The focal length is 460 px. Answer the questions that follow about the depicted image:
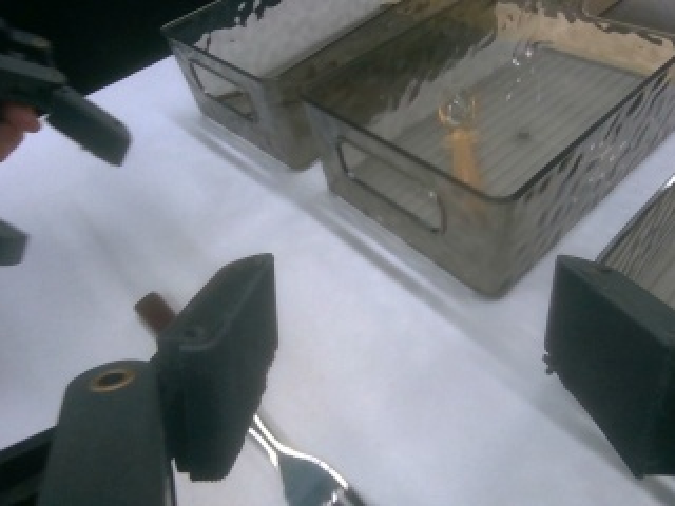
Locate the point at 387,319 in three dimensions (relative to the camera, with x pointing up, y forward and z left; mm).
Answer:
(-37, 252, -28)

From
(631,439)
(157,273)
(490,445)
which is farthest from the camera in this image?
(157,273)

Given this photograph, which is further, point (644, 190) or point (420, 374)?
point (644, 190)

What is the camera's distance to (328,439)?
21.6 cm

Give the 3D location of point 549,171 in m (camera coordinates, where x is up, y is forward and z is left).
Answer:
(0.036, 0.196, -0.094)

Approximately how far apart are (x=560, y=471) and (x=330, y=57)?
0.276 m

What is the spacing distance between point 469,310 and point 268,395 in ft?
0.375

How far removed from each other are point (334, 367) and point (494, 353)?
82 millimetres

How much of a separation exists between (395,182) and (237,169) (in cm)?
13.0

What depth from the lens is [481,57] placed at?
0.367 meters

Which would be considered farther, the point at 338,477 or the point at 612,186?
the point at 612,186

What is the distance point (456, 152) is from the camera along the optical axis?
1.026ft

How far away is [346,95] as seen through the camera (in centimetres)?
29.9

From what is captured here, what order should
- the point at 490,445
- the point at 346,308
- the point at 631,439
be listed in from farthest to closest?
the point at 346,308
the point at 490,445
the point at 631,439

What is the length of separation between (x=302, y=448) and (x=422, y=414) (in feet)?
0.193

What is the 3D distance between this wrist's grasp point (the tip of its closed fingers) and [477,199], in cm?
10.0

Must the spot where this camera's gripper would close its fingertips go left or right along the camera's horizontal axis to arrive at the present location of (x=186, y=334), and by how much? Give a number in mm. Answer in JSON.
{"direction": "left", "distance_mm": 40}

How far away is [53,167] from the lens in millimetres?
419

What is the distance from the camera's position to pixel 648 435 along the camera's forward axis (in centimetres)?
6.9

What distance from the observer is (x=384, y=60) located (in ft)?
0.996

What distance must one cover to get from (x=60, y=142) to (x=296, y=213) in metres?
0.272

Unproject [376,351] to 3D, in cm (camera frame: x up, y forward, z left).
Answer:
(-5.2, 24.1, -2.1)

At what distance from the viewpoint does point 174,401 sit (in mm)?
70

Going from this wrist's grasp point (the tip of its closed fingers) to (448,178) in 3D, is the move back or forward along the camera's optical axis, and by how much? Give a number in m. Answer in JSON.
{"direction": "forward", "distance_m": 0.093}

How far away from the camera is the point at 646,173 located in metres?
0.280

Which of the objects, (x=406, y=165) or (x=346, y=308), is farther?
(x=346, y=308)

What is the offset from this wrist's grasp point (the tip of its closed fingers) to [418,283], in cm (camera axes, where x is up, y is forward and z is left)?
(-1.1, 15.2, -3.0)
